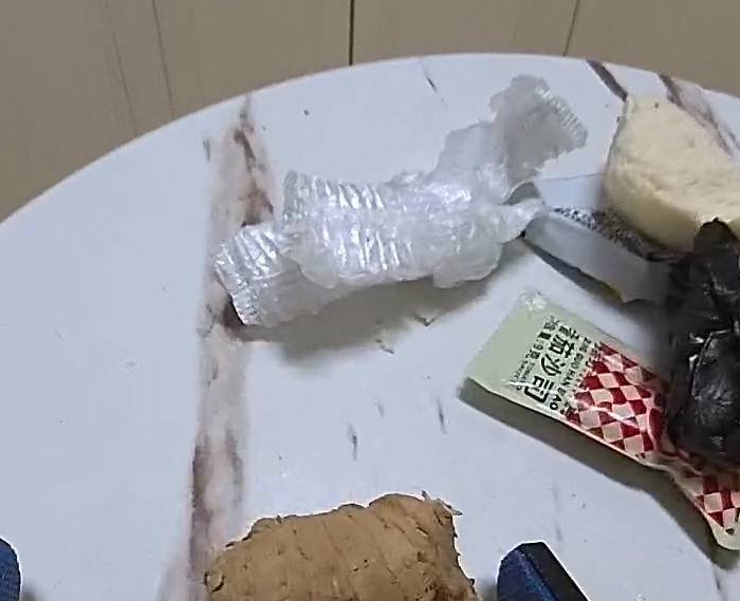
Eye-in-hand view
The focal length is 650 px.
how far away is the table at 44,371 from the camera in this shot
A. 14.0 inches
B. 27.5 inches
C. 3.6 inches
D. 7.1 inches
D. 7.1 inches
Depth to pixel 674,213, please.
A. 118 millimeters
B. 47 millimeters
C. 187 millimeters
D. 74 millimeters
C. 187 millimeters
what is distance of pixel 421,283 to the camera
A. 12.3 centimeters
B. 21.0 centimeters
B. 21.0 centimeters
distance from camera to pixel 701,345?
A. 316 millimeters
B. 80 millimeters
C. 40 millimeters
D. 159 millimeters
D. 159 millimeters
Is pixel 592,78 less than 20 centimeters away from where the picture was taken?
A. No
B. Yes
A. No
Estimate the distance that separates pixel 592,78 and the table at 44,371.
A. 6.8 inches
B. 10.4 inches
B. 10.4 inches
